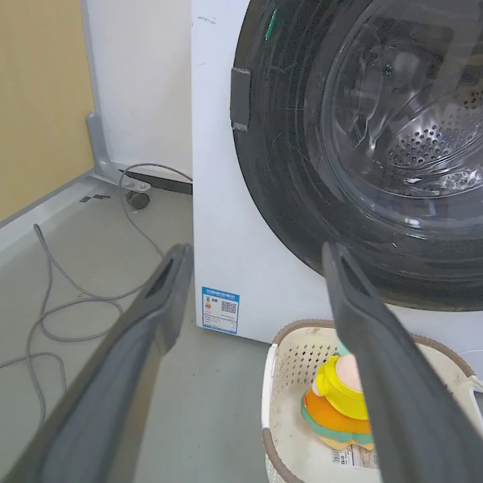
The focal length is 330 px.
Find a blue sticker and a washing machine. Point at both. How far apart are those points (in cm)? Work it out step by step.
Blue sticker: pixel (221, 302), depth ~ 58.7 cm
Washing machine: pixel (453, 135), depth ~ 40.4 cm
Difference across the image ~ 39.7 cm
Depth difference = 58.7 - 40.4 = 18.3 cm
Straight-line distance = sqrt(difference across the image**2 + depth difference**2) = sqrt(39.7**2 + 18.3**2) = 43.7 cm
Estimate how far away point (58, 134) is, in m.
0.886
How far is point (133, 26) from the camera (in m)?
0.865
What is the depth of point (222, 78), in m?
0.372
